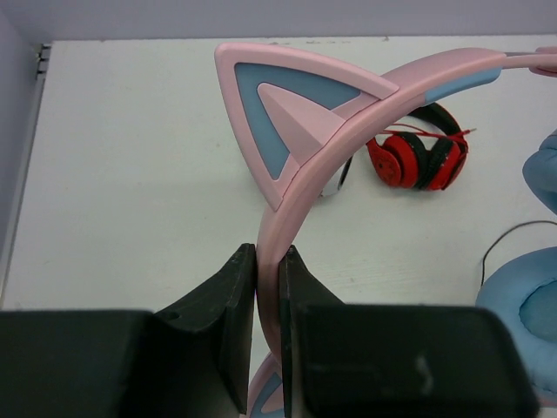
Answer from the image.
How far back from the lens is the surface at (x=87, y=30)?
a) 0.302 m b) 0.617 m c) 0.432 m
b) 0.617 m

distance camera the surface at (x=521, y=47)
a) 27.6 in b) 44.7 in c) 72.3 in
a) 27.6 in

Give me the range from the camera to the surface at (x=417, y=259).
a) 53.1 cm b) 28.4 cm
a) 53.1 cm

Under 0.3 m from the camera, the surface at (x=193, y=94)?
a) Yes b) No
b) No

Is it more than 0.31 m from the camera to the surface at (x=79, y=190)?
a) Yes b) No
a) Yes

